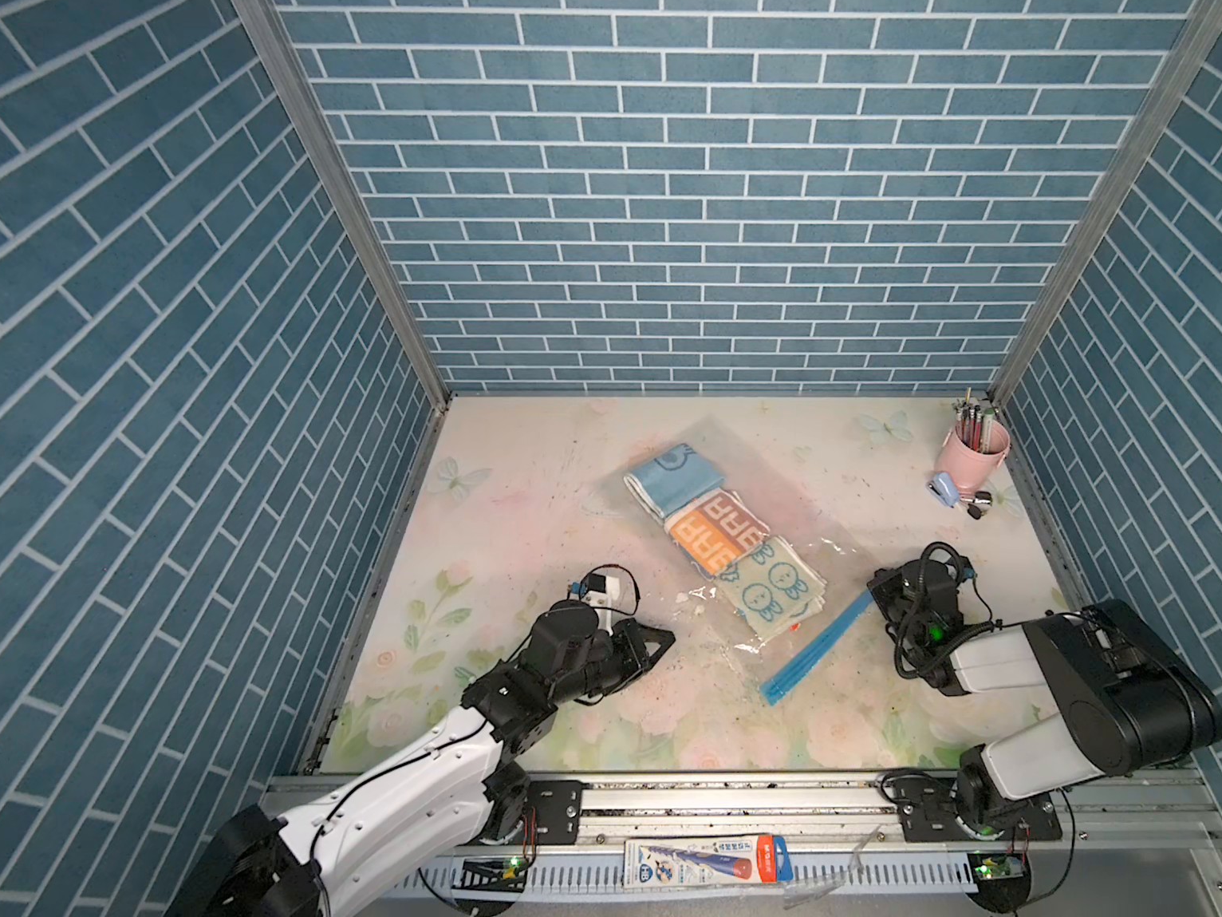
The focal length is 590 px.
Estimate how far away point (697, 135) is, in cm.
86.5
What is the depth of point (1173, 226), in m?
0.82
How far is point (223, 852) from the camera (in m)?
0.43
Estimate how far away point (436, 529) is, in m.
1.04
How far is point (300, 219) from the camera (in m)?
0.84
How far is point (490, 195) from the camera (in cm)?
94.0
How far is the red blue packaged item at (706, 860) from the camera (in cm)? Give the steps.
Real size ≈ 20.6 cm
Edge pixels: (622, 863), (791, 857)
Apparent size = √((791 - 622)² + (863 - 857)²) = 169 px
Depth = focal length × real size / apparent size = 590 × 20.6 / 169 = 71.9 cm
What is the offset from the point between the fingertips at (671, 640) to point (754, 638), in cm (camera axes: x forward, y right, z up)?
7.0, 12.2, -2.1
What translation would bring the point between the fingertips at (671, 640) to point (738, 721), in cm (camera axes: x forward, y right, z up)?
2.0, 9.4, -12.0
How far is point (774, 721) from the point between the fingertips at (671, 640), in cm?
18.9
